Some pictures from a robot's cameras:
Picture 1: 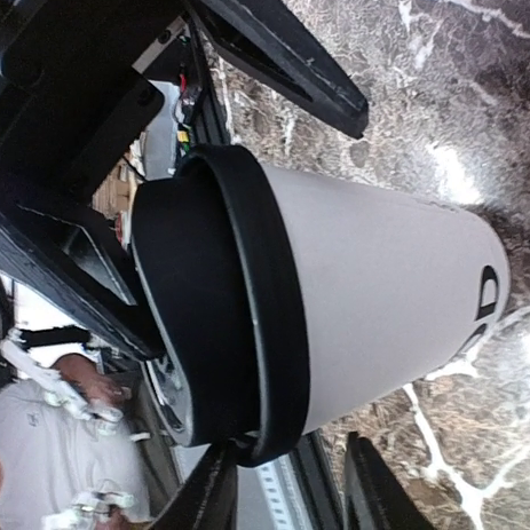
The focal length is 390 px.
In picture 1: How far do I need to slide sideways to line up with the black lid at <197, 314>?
17 millimetres to the left
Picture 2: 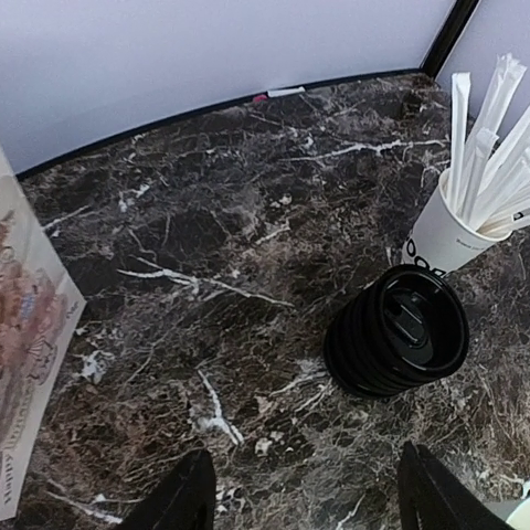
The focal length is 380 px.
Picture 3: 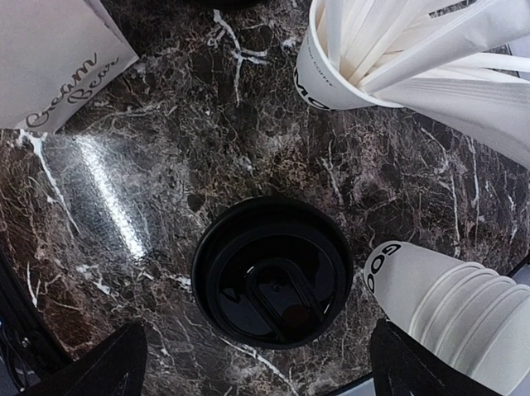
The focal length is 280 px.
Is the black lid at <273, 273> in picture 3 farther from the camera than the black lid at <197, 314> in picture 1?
yes
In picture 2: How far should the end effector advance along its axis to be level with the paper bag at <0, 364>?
76 millimetres
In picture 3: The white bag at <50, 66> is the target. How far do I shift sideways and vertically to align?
136 millimetres to the left and 106 millimetres up
